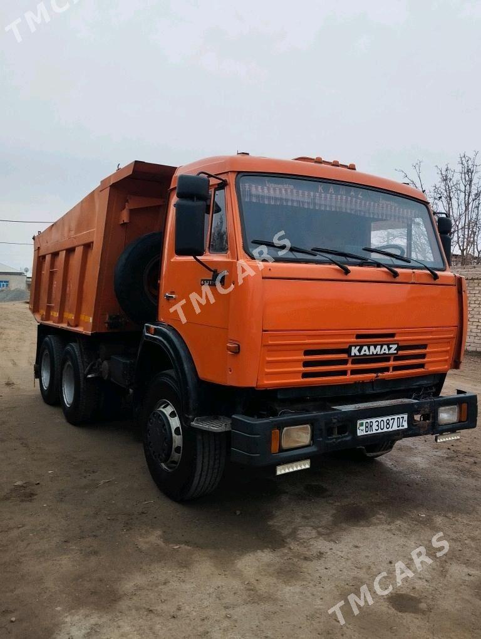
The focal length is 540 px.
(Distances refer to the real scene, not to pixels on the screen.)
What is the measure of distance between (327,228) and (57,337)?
486cm

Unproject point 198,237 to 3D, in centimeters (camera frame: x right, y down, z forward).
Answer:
(-28, -54, 361)

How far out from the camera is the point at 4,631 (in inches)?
105

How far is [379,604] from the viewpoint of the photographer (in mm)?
2939

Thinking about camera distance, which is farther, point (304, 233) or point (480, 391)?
point (480, 391)

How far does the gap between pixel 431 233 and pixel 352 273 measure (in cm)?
122

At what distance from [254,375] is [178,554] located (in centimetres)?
124

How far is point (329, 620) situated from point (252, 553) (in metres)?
0.79

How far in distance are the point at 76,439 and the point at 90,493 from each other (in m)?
1.73

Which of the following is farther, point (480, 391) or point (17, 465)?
point (480, 391)

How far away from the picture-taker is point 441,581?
318cm

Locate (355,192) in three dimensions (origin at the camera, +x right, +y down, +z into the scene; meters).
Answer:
(0.88, -0.98, 4.19)

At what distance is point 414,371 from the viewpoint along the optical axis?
13.6 ft

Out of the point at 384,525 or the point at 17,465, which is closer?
the point at 384,525

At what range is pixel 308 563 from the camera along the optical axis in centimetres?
336

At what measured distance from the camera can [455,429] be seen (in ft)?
13.8

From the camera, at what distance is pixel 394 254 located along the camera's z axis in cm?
418

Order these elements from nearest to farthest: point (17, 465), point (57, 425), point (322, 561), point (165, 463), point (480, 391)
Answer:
point (322, 561), point (165, 463), point (17, 465), point (57, 425), point (480, 391)

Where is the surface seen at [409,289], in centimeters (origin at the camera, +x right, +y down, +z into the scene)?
(124, -22, 399)

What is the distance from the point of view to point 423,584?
124 inches

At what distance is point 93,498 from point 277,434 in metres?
1.83

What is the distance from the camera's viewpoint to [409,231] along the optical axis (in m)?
4.40

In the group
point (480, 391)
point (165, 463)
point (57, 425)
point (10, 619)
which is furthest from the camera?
point (480, 391)
